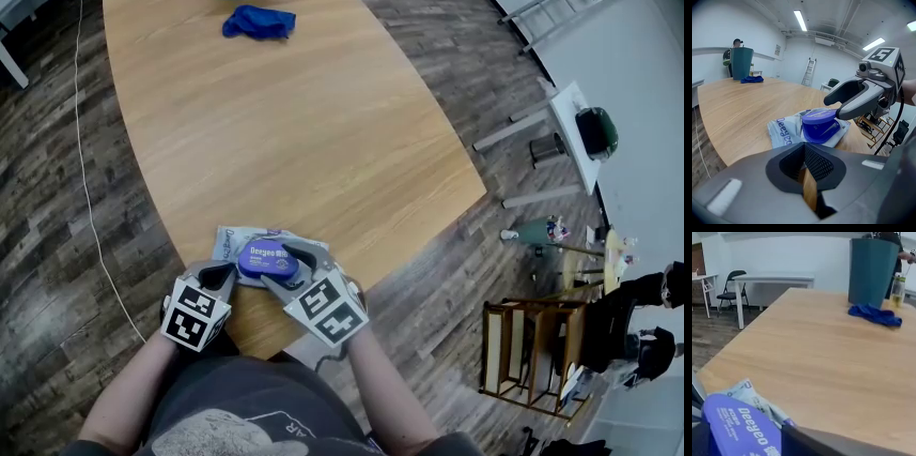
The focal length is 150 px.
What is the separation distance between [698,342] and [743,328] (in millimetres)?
688

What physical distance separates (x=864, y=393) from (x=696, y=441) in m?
0.243

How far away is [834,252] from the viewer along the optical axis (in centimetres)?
231.6

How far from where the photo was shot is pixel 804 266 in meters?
2.445

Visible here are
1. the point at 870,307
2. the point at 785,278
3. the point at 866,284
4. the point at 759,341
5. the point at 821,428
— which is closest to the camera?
the point at 821,428

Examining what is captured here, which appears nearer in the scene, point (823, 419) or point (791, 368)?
point (823, 419)

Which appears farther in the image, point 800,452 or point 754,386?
point 754,386

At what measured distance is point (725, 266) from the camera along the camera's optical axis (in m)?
2.369

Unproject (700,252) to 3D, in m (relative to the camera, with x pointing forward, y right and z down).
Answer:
(2.244, -1.860, -1.866)

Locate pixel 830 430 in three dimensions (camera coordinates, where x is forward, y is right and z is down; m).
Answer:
(0.181, 0.038, 0.104)

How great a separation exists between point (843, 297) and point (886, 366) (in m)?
0.634

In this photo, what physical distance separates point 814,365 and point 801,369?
2.9cm

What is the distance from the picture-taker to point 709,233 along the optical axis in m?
1.972

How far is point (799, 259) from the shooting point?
2.391 meters

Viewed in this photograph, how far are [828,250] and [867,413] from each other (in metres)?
2.618

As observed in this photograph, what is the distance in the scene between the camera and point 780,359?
0.962 feet

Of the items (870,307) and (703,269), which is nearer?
(870,307)

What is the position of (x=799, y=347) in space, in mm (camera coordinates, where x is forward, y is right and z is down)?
(343, -9, 8)

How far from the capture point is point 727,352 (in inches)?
11.30

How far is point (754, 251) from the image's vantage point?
2321mm

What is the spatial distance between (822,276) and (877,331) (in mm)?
2284

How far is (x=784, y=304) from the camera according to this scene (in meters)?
0.645

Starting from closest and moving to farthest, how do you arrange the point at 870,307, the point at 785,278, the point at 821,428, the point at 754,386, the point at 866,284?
1. the point at 821,428
2. the point at 754,386
3. the point at 870,307
4. the point at 866,284
5. the point at 785,278
